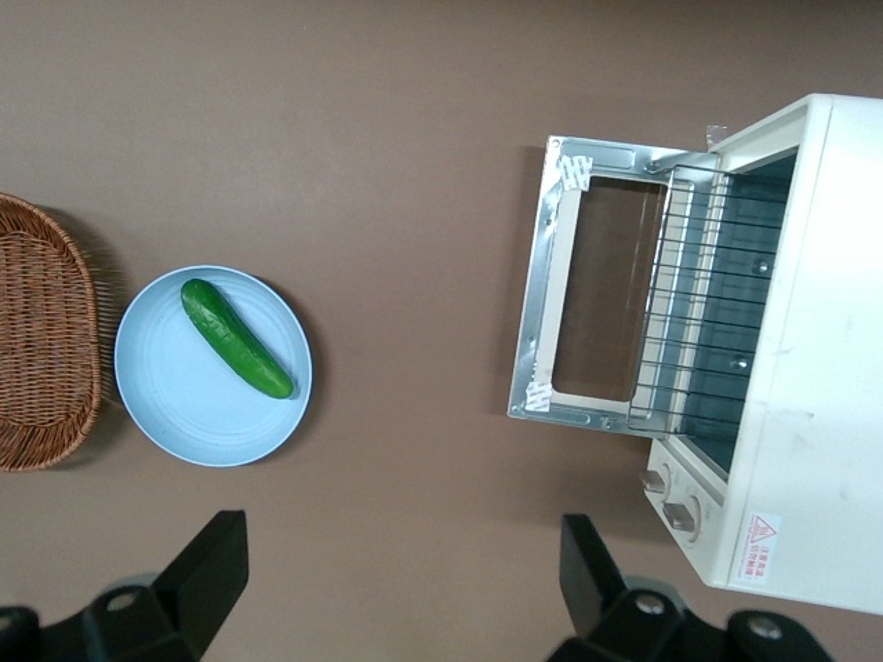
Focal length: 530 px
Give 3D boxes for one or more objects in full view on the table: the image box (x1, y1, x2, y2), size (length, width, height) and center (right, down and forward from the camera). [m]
- blue plate: [115, 266, 312, 468]; [0.225, 0.218, 0.023]; [-0.256, 0.042, 0.606] m

